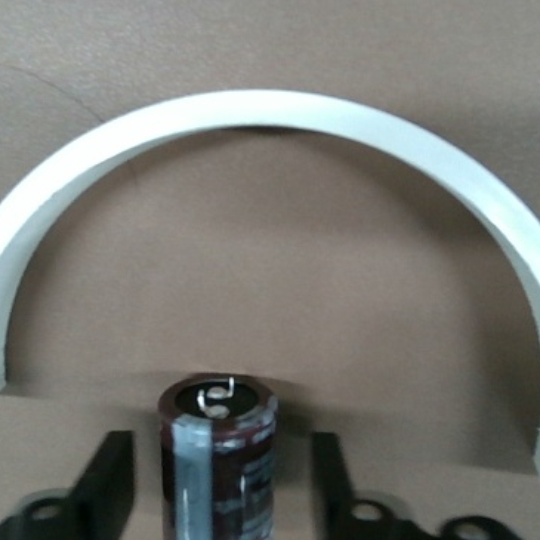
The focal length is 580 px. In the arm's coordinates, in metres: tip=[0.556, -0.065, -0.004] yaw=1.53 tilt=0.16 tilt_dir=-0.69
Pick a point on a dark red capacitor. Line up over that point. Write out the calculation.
Dark red capacitor: pixel (218, 484)
Going straight down, the gripper lands at: (220, 482)
Error right in the picture ≈ 0.004 m
Error up in the picture ≈ 0.016 m
Picture right, in the arm's axes = (cos(yaw), sin(yaw)) = (cos(1.53), sin(1.53)) = (0.041, 0.999)
Picture up, in the arm's axes = (-sin(yaw), cos(yaw)) = (-0.999, 0.041)
Move = error right × picture right + error up × picture up = 0.004 × (0.041, 0.999) + 0.016 × (-0.999, 0.041) = (-0.016, 0.005) m
Target = tip + move = (0.556, -0.065) + (-0.016, 0.005) = (0.540, -0.060) m
Length of the move = √((-0.016)² + 0.005²) = 0.017 m
Already lined up (within 0.02 m)? 0.017 < 0.02, so yes
